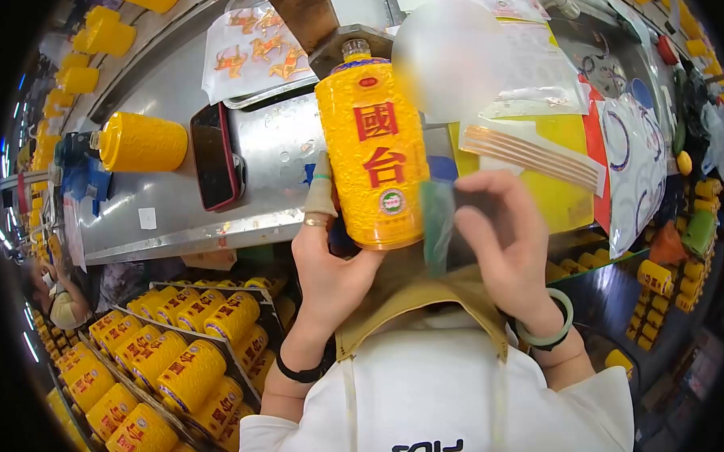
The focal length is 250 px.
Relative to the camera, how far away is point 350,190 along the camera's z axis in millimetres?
200

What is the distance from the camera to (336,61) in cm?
20.8

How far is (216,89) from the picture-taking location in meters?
0.30

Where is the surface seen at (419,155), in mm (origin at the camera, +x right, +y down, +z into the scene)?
(47, -58, 192)

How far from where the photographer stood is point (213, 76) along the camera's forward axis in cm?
29.3

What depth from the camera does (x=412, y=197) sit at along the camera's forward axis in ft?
0.63

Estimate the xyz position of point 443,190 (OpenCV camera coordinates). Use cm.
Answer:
(6.1, -2.6, 17.6)

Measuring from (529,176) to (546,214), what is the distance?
64mm

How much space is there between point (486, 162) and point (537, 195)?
0.306 ft

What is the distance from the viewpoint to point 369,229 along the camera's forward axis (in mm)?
206

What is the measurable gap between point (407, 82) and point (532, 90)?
187 millimetres

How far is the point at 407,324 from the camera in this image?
287 millimetres

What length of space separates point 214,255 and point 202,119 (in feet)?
1.52

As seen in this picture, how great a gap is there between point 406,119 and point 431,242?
0.10 metres

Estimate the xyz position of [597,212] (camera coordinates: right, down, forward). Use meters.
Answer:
(0.388, -0.017, 0.268)

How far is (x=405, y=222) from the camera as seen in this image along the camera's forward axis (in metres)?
0.20

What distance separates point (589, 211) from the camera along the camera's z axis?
26.8cm

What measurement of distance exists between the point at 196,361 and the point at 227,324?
13.1cm
